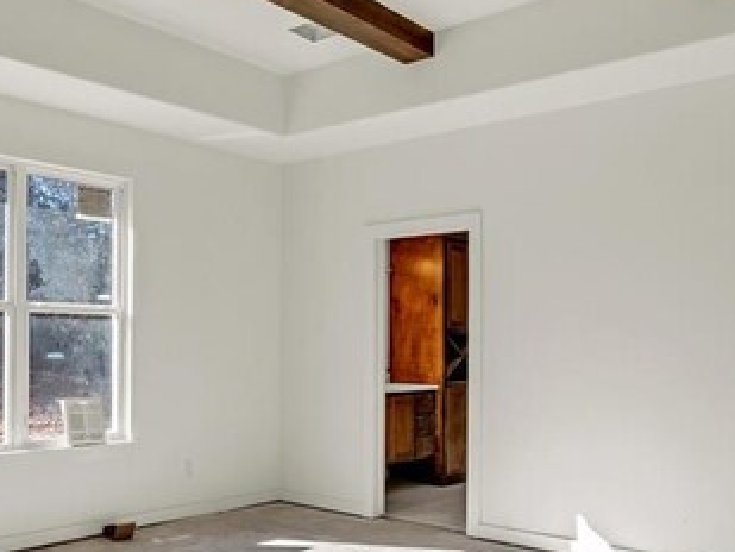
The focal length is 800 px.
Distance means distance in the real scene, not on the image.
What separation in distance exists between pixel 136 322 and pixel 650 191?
322 cm

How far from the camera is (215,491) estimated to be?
5.69 metres

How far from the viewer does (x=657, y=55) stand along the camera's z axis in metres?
4.24

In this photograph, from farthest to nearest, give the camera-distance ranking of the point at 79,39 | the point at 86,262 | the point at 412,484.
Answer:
the point at 412,484 → the point at 86,262 → the point at 79,39

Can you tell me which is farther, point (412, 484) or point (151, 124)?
point (412, 484)

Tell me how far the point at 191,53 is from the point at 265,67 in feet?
2.02

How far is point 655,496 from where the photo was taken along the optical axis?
15.0ft

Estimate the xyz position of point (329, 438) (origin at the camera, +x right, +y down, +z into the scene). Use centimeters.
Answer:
(-30, 123, 595)

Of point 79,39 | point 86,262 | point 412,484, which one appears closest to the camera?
point 79,39

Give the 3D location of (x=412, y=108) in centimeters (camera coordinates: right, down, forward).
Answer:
(25, -100, 504)

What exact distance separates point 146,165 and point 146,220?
1.22 feet

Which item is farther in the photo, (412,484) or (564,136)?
(412,484)

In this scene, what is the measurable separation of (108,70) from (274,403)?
2.85 m

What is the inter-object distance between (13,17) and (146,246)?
174cm

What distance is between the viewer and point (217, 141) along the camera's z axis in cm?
569

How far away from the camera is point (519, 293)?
516cm

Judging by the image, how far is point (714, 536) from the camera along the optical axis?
437 cm

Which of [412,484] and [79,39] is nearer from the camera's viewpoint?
[79,39]

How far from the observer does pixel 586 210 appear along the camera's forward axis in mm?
4953

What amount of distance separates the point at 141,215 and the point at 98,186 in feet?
1.09

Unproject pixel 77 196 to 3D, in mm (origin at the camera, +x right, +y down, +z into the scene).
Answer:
(-1879, -512, 5074)

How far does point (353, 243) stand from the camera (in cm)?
594

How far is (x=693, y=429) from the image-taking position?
14.7ft
